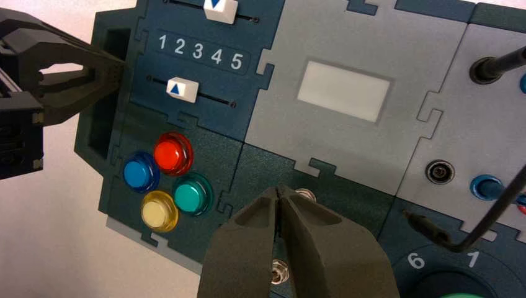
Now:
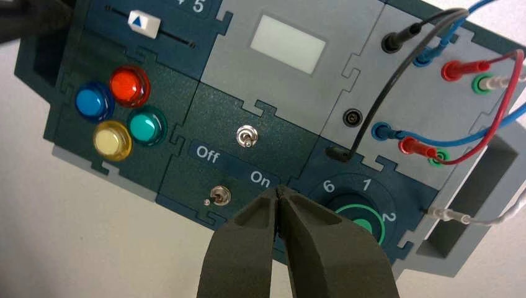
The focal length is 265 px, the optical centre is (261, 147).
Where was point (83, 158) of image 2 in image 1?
[133, 229]
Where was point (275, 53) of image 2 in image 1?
[328, 102]
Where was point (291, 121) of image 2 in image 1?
[355, 180]
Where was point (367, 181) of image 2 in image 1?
[473, 254]
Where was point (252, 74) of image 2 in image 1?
[303, 129]
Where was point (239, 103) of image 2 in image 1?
[290, 163]
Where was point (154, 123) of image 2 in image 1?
[198, 191]
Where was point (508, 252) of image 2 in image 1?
out of view
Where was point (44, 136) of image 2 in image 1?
[99, 209]
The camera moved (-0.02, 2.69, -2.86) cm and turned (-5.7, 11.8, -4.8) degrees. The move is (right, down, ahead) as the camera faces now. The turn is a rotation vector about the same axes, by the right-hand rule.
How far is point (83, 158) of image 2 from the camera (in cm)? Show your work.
In image 1: (133, 229)
Lens distortion: small
Without the rotation = (133, 229) rotated by (5.7, -11.8, 4.8) degrees = (55, 195)
Disparity in y = 195 - 158 = 37 px
Pixels from centre = 195 - 147 = 48 px
Depth = (focal length × move down - pixels from centre × move ahead) / disparity = (265 × 2.69 - 48 × (-2.86)) / 37 = (712.85 - (-137.28)) / 37 = 850.13 / 37 = 23.0 cm
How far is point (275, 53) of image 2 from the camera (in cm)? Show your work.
In image 1: (328, 102)
Lens distortion: small
Without the rotation = (328, 102) rotated by (5.7, -11.8, 4.8) degrees = (277, 80)
Disparity in y = 80 - 53 = 27 px
Pixels from centre = 80 - 147 = -67 px
Depth = (focal length × move down - pixels from centre × move ahead) / disparity = (265 × 2.69 - (-67) × (-2.86)) / 27 = (712.85 - 191.62) / 27 = 521.23 / 27 = 19.3 cm
